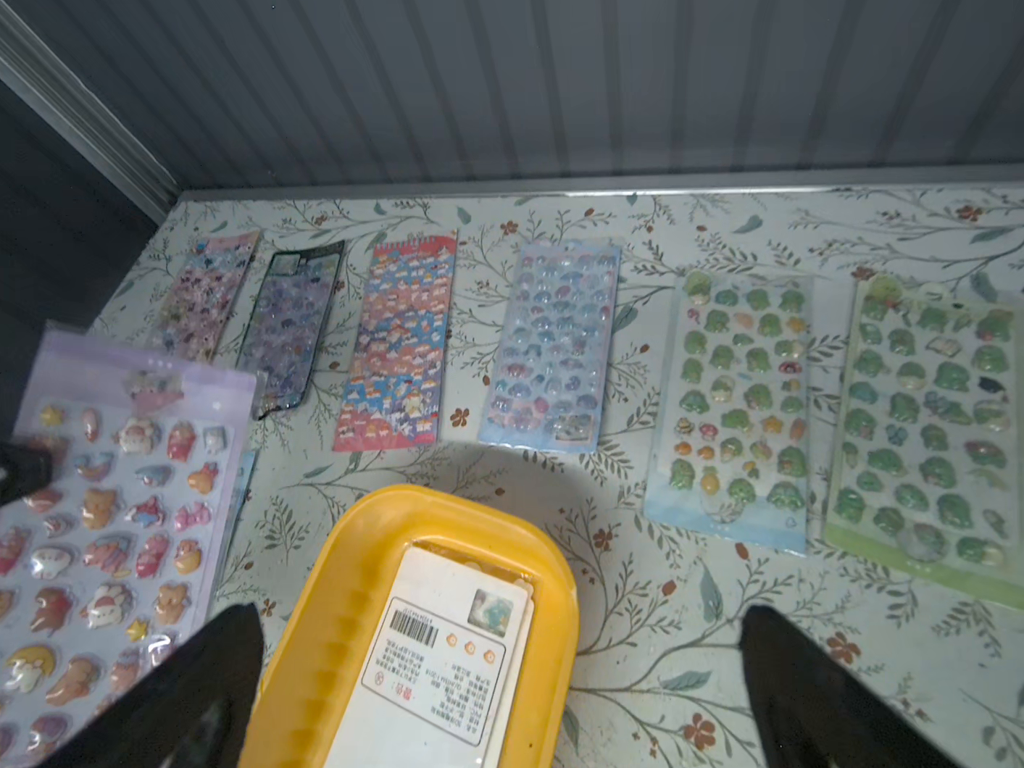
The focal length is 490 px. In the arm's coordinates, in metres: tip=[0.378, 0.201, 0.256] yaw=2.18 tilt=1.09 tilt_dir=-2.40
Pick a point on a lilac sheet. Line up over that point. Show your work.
Lilac sheet: at (116, 531)
Spot straight below the gripper: (604, 692)
Error right in the picture ≈ -0.210 m
Error up in the picture ≈ 0.054 m
Picture right, in the arm's axes = (cos(yaw), sin(yaw)) = (cos(2.18), sin(2.18)) = (-0.572, 0.820)
Picture up, in the arm's axes = (-sin(yaw), cos(yaw)) = (-0.820, -0.572)
Move = error right · picture right + error up · picture up = -0.210 · (-0.572, 0.820) + 0.054 · (-0.820, -0.572) = (0.076, -0.203) m
Target = tip + move = (0.378, 0.201) + (0.076, -0.203) = (0.454, -0.002) m
Distance to move = √(0.076² + (-0.203)²) = 0.217 m
Lined up before moving (within 0.02 m)? 0.217 ≥ 0.02, so no
